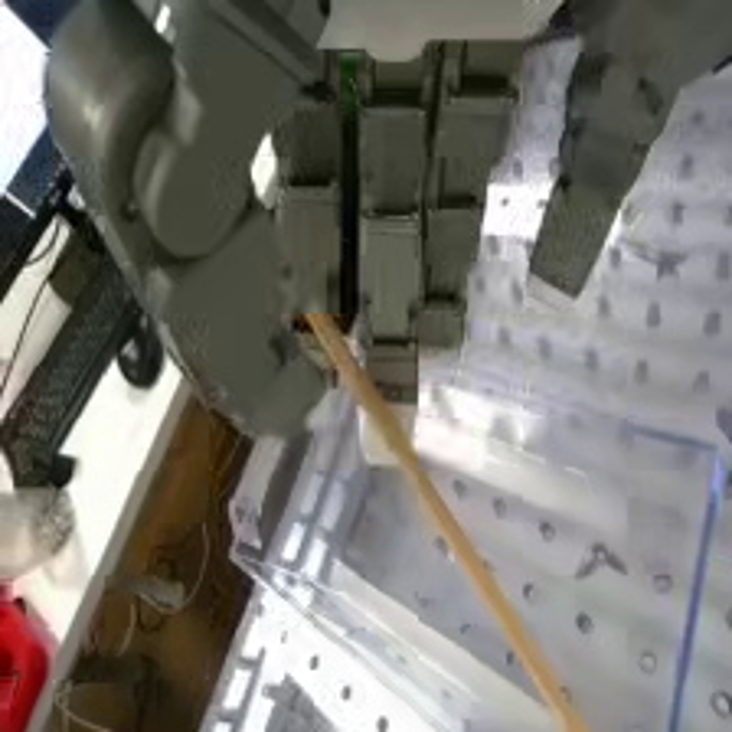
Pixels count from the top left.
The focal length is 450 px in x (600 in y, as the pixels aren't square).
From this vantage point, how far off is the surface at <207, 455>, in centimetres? 155.0 centimetres
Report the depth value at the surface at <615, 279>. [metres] 0.254 metres
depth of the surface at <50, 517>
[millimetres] 533 millimetres
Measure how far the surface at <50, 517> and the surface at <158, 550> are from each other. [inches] 42.2 inches
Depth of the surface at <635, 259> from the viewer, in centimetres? 25.2 centimetres
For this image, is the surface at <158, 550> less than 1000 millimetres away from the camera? no
